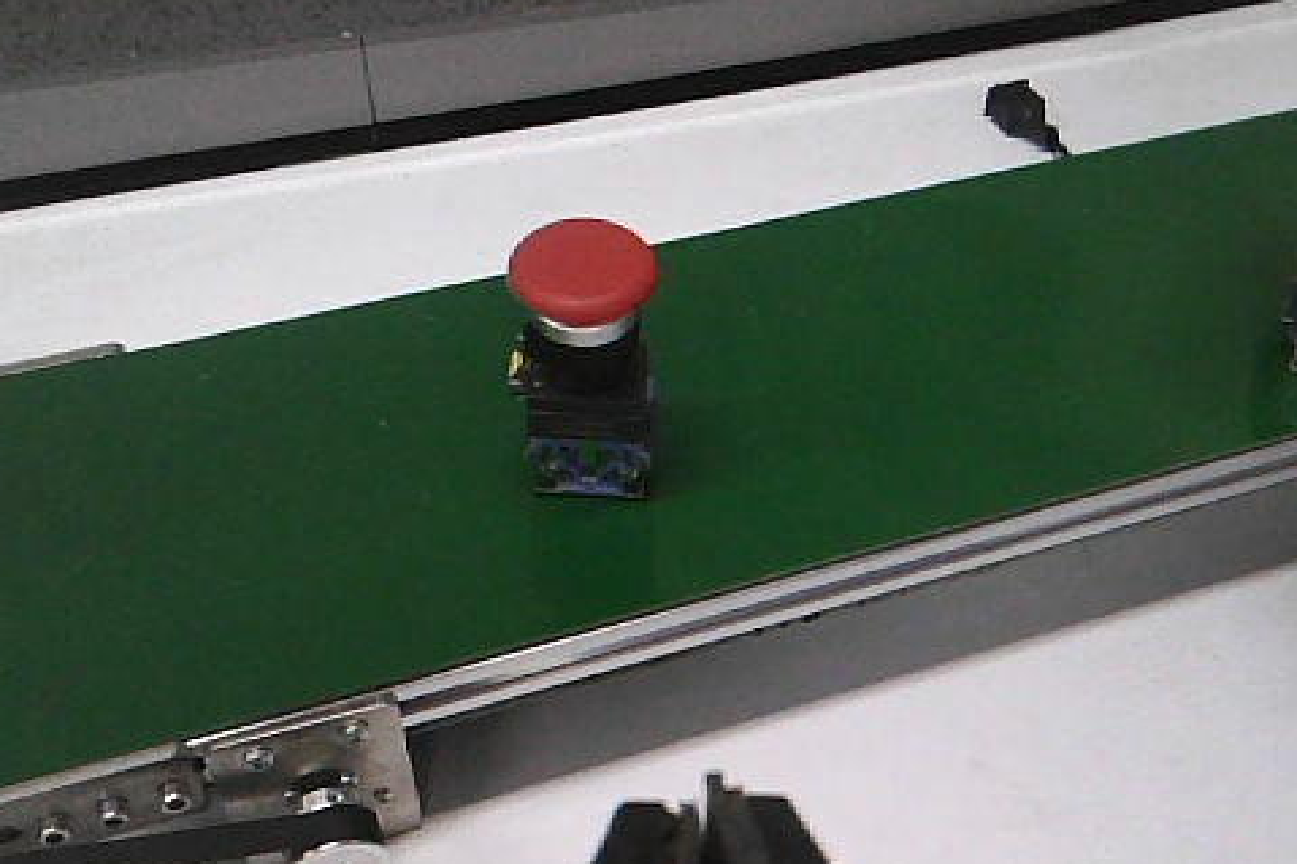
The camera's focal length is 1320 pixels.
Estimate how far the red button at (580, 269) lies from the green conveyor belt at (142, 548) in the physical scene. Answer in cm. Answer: 14.8
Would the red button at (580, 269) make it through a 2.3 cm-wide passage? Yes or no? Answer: No
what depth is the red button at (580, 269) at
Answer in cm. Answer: 33.1
